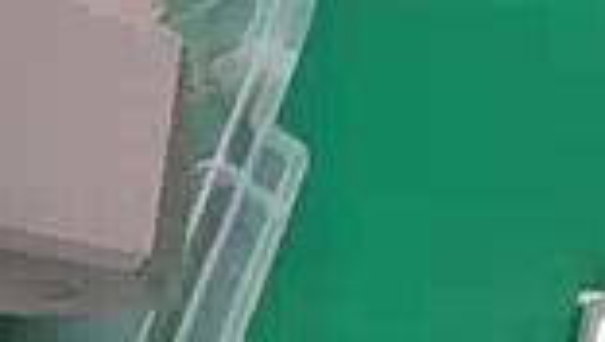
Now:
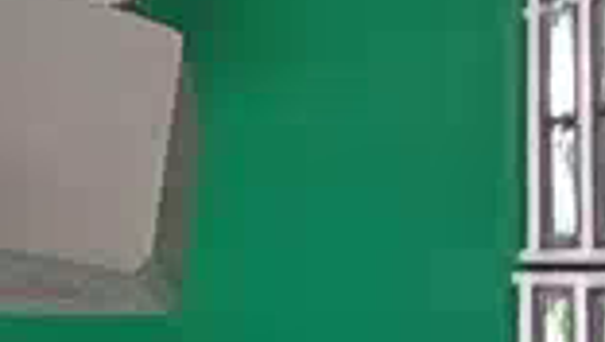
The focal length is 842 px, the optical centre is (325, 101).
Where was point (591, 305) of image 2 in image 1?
out of view
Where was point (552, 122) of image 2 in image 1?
out of view
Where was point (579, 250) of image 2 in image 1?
out of view
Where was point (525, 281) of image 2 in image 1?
out of view
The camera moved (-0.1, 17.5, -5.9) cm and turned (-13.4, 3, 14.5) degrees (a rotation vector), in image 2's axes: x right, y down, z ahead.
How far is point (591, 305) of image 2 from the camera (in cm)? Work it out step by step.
In image 1: out of view, so can't triangulate
Depth by eye ≈ 47.0 cm
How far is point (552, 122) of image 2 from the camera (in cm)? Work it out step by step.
In image 1: out of view, so can't triangulate
Depth by eye ≈ 52.3 cm
